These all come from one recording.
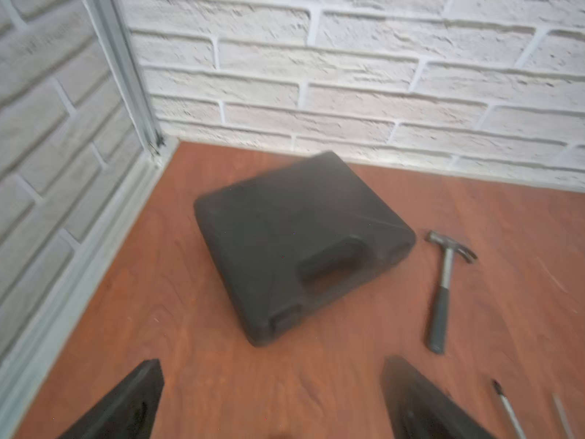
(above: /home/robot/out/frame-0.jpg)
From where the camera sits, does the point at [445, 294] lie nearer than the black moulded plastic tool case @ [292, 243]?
no
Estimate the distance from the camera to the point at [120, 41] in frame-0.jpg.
about 15 inches
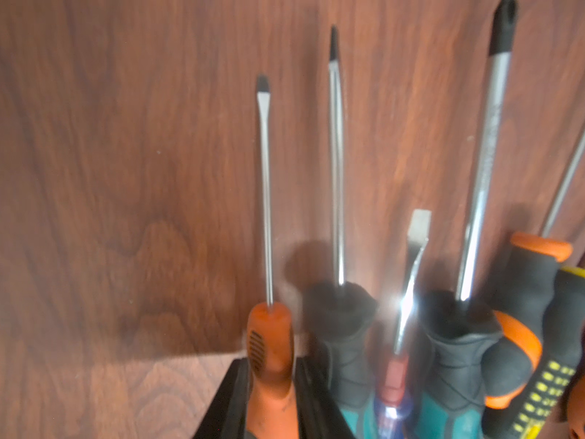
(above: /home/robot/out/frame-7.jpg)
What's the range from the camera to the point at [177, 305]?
about 4 inches
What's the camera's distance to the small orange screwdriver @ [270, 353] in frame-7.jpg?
about 3 inches
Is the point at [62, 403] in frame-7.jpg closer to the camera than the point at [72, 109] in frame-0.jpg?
yes
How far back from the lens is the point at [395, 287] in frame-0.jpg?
about 13 inches
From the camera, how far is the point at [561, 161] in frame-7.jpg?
about 5 inches
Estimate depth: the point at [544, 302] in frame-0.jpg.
about 14 inches
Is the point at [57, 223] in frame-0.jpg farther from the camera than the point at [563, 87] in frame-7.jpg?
yes
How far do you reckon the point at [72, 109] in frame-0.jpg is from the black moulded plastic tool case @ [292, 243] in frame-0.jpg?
about 14 inches
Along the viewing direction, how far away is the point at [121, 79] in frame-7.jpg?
about 3 inches
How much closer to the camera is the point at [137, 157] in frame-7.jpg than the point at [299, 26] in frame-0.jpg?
12 inches
